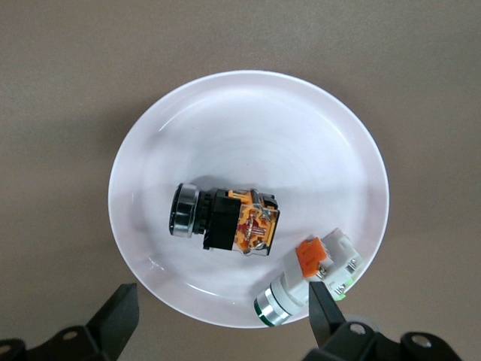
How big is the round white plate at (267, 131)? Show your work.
Actual span ≈ 18.1 cm
Edges: (126, 262), (362, 124)
Apparent span = √((362 - 126)² + (262 - 124)²) = 273 px
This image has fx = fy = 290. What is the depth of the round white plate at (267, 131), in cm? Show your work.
Distance from the camera = focal length × actual span / apparent span = 290 × 18.1 / 273 = 19.2 cm
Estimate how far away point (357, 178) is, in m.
0.195
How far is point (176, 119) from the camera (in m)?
0.185
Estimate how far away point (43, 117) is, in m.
0.190
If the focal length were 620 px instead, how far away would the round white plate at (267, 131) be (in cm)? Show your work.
Distance from the camera = focal length × actual span / apparent span = 620 × 18.1 / 273 = 41.1 cm
